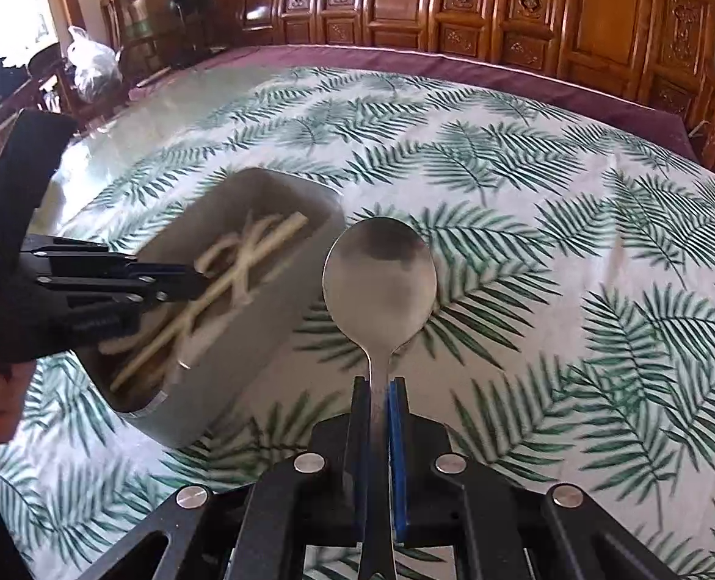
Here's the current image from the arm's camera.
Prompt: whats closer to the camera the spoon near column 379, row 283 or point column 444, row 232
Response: The spoon near column 379, row 283, it seems.

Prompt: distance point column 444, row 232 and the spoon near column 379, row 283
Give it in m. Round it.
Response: I'd say 0.18 m.

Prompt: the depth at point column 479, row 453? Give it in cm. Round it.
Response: Approximately 19 cm.

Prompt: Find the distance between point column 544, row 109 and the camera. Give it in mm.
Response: It's 468 mm away.

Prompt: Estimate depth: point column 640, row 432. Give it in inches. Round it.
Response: Somewhere near 7 in.

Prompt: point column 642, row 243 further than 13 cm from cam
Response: yes

